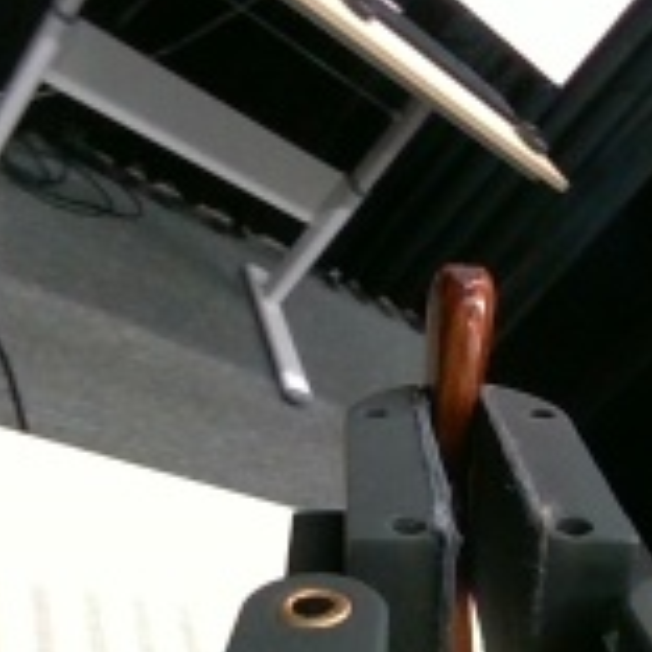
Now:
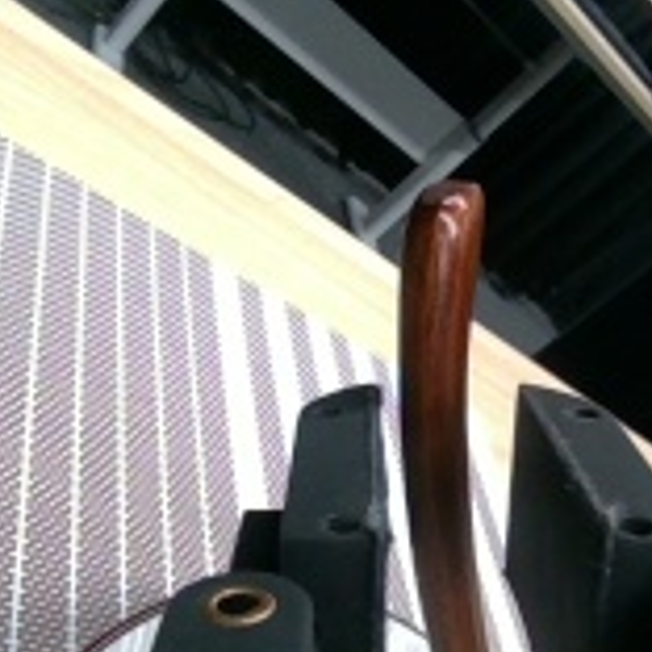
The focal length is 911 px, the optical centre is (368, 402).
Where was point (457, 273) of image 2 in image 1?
moved
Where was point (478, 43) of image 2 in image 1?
[346, 101]
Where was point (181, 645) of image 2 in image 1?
on the gripper
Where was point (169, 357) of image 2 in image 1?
out of view
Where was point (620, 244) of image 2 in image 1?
[525, 265]
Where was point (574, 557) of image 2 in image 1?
on the gripper
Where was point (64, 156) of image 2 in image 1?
out of view
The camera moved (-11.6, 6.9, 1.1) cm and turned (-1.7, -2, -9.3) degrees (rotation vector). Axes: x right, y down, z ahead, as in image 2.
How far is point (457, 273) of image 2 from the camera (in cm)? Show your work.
In image 1: it moved, so can't triangulate
Estimated depth ≈ 8.0 cm
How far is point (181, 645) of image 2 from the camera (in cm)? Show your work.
In image 1: it moves with the camera, so can't triangulate
Estimated depth ≈ 6.4 cm
